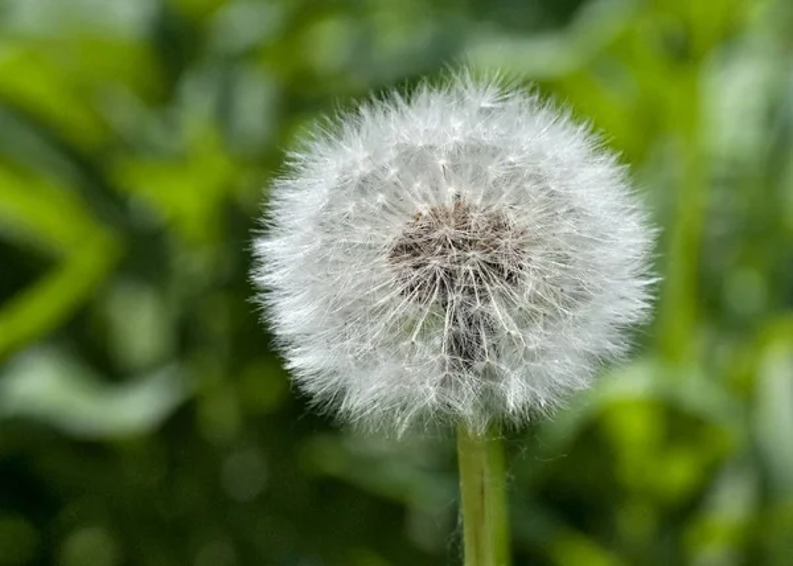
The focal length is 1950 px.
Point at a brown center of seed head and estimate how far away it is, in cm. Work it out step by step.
Position in the image: (457, 254)
Edges: (391, 263), (518, 246)
Size in pixels = sqrt((518 - 391)^2 + (263 - 246)^2) = 128 px
Physical size: about 1.4 cm
Distance from the camera = focal length * physical size / size in pixels = 1950 * 1.4 / 128 = 21.3 cm
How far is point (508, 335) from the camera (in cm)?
20.8
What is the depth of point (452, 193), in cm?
21.8
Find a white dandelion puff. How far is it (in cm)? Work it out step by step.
Position in the image: (452, 259)
Edges: (258, 287), (650, 228)
Size in pixels = sqrt((650 - 258)^2 + (287 - 228)^2) = 396 px
Physical size: about 4.4 cm
Distance from the camera = focal length * physical size / size in pixels = 1950 * 4.4 / 396 = 21.7 cm
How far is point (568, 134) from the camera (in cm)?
22.7
